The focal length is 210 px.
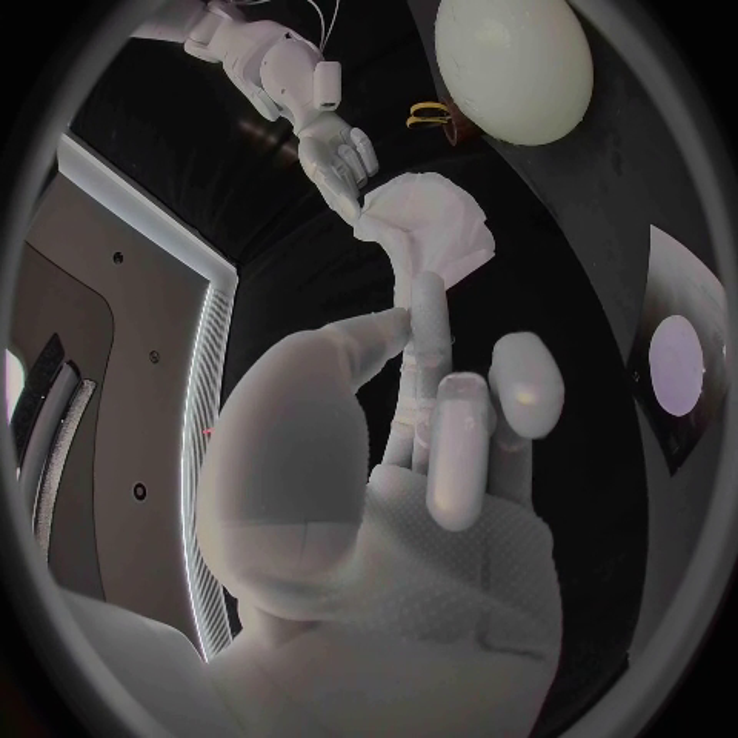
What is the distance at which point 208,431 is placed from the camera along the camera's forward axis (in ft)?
3.171

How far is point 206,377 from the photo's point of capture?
3.477 ft

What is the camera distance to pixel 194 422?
0.945m

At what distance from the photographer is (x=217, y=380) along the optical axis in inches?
42.97

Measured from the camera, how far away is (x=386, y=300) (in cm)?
70.5

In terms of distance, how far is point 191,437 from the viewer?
909mm

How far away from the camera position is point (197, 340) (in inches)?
42.61

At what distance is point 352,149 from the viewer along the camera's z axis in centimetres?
19.5
